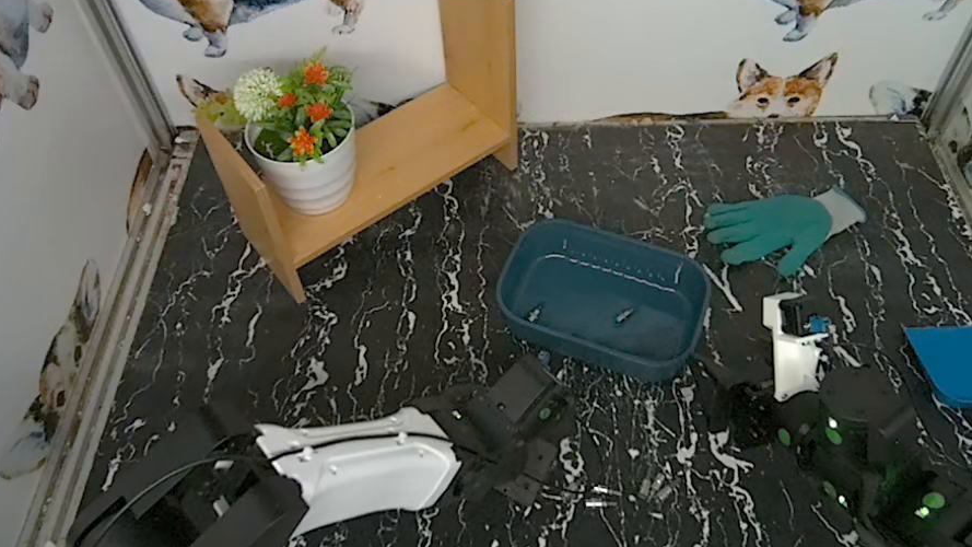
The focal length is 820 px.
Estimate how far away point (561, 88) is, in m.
1.237
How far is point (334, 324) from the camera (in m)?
1.030
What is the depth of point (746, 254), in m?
1.084
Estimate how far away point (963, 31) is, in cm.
116.0
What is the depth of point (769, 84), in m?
1.236
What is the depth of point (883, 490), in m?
0.629
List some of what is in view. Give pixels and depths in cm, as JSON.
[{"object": "teal plastic storage box", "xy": [610, 302], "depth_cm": 104.9}, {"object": "wooden shelf", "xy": [408, 152], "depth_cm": 113.8}, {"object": "green work glove", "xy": [748, 231], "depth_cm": 109.8}, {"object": "white pot with flowers", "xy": [300, 128], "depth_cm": 94.4}, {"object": "blue plastic dustpan", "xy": [969, 365], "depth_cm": 97.8}]
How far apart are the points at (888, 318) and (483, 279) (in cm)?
51.3
